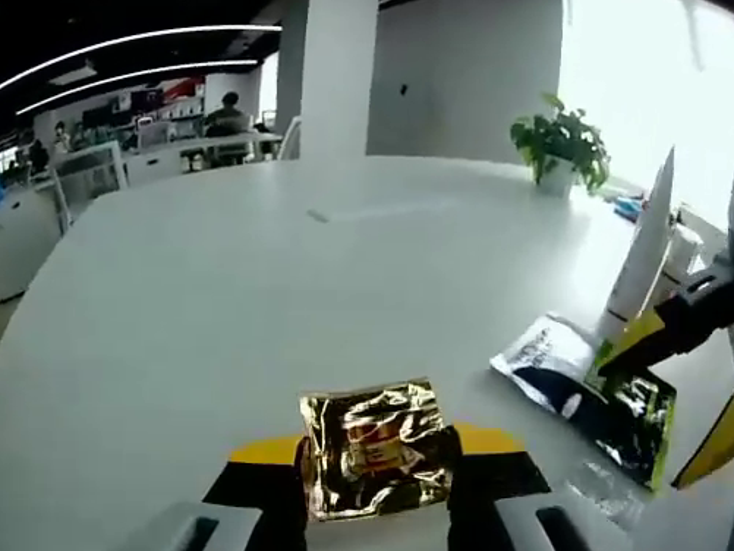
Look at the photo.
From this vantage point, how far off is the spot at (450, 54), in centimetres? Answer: about 242.2 cm
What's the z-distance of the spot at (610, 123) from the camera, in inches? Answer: about 63.2 in
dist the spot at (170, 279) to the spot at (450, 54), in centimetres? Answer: about 323.3 cm
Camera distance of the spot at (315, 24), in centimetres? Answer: about 200.9 cm
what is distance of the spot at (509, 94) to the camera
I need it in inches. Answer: about 84.7 in
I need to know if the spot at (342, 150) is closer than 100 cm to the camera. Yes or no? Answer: no
